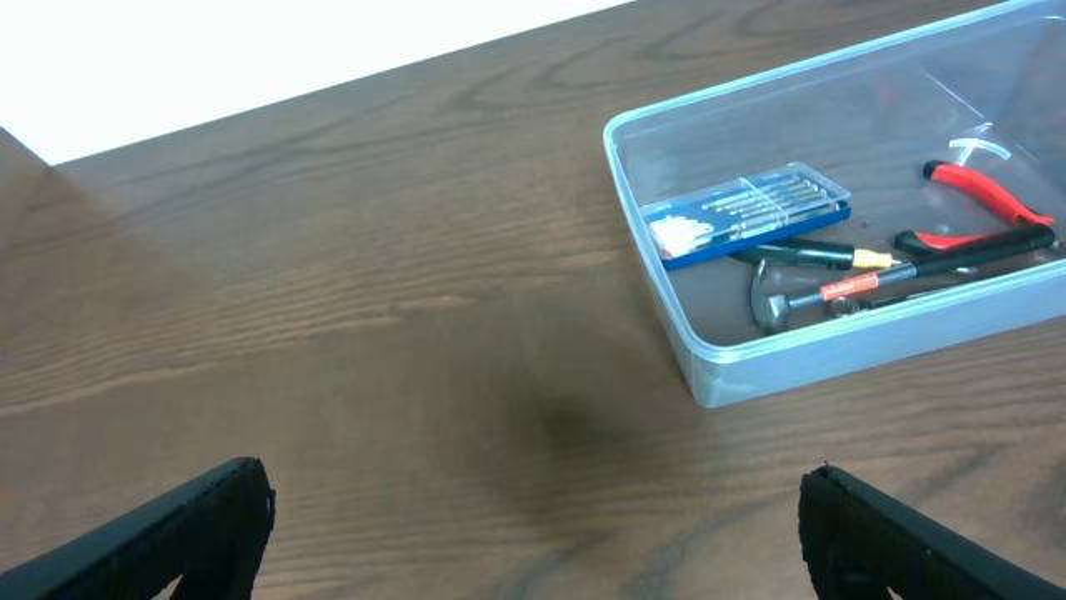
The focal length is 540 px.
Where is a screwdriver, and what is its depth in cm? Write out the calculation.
Position in the image: (801, 252)
Edge pixels: (747, 249), (893, 259)
Size in the image = √((893 - 747)² + (259 - 249)²) = 146 px
True size ≈ 9.3 cm
Distance = focal length · true size / size in the image = 540 · 9.3 / 146 = 34.4 cm
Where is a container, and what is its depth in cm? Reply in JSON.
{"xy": [941, 92], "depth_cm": 38.8}
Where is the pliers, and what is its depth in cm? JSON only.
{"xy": [916, 242], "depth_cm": 35.6}
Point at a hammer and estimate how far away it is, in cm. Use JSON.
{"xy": [996, 247], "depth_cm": 34.0}
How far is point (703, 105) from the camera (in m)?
0.348
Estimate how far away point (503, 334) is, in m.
0.396
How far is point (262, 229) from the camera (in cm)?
51.4
